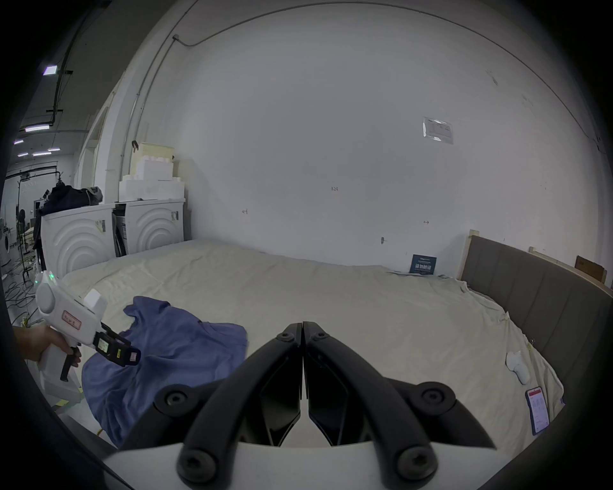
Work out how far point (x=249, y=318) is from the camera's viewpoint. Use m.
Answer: 0.494 m
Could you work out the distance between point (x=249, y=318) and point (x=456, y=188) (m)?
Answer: 1.333 m
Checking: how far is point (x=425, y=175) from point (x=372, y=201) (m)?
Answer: 0.395 m
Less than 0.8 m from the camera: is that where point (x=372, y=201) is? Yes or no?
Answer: no
